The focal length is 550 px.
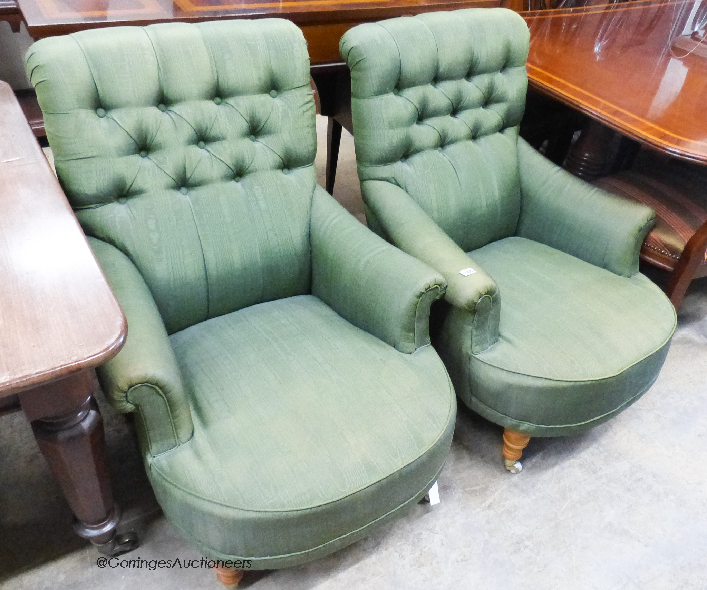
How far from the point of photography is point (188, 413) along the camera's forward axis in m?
0.95

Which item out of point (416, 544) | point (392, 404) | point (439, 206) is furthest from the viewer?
point (439, 206)

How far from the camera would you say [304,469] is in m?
0.93

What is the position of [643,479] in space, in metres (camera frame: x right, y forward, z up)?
(0.74, 1.41, -0.47)

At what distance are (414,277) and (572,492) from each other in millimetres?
711

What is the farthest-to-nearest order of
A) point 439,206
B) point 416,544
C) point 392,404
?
point 439,206 → point 416,544 → point 392,404

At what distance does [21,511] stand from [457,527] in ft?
3.24

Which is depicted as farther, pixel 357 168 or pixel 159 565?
pixel 357 168

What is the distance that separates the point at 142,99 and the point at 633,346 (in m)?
1.19

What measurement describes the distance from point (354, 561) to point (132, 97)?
1.08 metres

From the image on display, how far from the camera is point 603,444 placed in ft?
4.89

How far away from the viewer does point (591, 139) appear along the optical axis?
72.7 inches

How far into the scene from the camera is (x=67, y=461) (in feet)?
2.98

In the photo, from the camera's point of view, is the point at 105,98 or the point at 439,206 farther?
the point at 439,206

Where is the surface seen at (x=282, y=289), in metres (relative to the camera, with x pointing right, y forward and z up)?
(-0.17, 1.34, 0.01)

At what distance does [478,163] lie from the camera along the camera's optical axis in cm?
154

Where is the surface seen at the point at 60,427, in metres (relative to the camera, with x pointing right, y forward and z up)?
(-0.46, 0.87, -0.21)

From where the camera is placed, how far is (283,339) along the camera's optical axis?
1179mm

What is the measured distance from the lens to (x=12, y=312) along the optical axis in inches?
29.0

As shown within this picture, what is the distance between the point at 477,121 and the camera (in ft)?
5.08

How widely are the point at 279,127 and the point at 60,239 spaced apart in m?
0.59

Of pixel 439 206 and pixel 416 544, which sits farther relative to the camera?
pixel 439 206

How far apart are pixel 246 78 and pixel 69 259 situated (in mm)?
603
